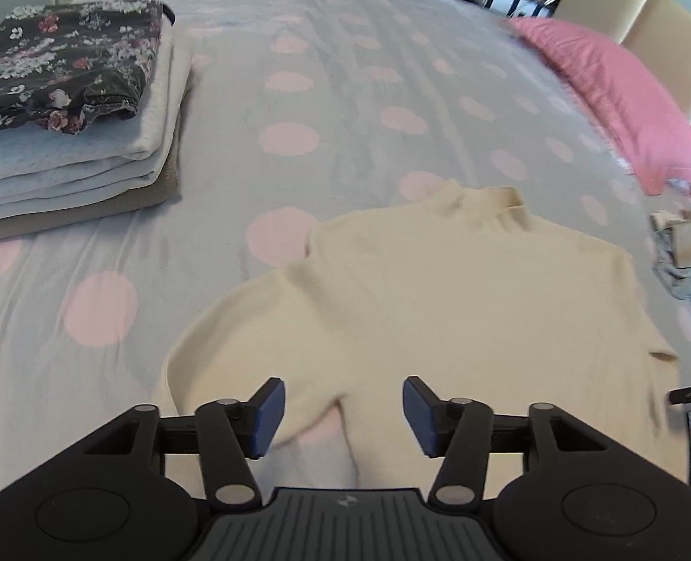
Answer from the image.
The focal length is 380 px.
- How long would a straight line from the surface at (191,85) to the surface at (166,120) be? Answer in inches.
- 7.6 inches.
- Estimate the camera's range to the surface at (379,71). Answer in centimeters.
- 56.1 centimeters.
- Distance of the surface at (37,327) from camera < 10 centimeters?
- No.
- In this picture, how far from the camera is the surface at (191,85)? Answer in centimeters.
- 44.2 centimeters.
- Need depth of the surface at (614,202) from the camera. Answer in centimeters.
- 54.2 centimeters.
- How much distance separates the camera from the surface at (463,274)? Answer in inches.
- 14.1 inches.
